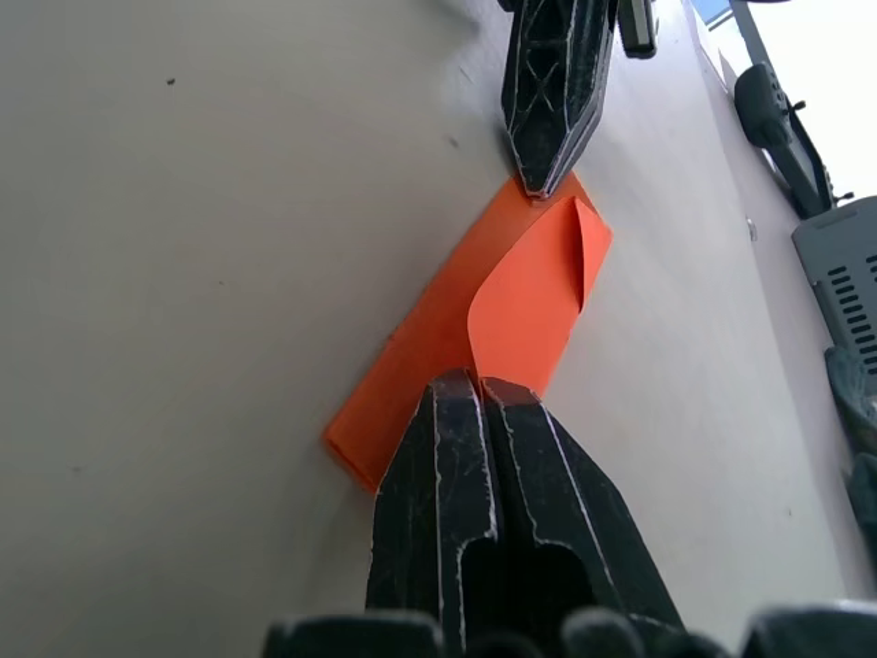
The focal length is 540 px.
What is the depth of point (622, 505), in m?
0.066
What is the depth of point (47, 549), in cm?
6.5
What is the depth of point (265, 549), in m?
0.081
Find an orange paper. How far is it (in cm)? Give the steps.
Location: (498, 311)
Endpoints: (422, 296), (546, 387)
Size in pixels = sqrt((546 - 422)**2 + (387 - 296)**2) = 154 px
True size ~ 3.8 cm
Distance = focal length * true size / size in pixels = 540 * 3.8 / 154 = 13.3 cm
